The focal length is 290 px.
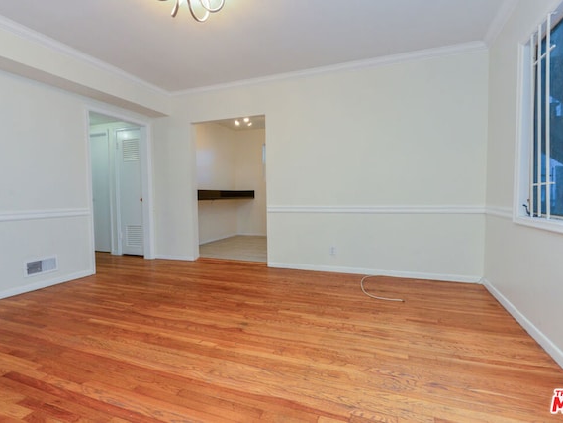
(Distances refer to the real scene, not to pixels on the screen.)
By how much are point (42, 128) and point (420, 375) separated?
419cm

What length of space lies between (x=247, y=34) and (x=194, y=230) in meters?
2.87

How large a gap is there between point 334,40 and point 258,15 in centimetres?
87

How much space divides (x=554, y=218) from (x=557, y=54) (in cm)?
105

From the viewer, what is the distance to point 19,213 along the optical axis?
2974 mm

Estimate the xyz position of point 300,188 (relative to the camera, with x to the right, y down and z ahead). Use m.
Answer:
(0.25, -0.31, 3.84)

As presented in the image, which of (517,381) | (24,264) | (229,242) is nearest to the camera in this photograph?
(517,381)

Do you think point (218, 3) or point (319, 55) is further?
point (319, 55)

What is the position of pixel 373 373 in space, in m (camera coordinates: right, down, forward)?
(0.51, 0.90, 1.59)

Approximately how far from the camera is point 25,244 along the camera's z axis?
304 cm

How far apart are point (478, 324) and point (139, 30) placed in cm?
389

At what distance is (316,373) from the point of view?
159cm

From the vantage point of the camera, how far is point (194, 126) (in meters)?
4.54

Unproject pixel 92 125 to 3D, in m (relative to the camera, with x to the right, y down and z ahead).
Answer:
(-3.29, -1.50, 4.98)

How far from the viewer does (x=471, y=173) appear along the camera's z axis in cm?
313

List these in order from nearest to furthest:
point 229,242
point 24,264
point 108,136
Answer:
point 24,264
point 108,136
point 229,242

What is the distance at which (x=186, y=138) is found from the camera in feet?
14.6

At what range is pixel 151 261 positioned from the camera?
4.52m

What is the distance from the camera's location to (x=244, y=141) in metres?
7.12

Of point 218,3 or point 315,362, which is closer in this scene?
point 315,362

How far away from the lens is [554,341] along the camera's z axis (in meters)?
1.70

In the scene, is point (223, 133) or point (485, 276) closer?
point (485, 276)

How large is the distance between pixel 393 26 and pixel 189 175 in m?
3.27
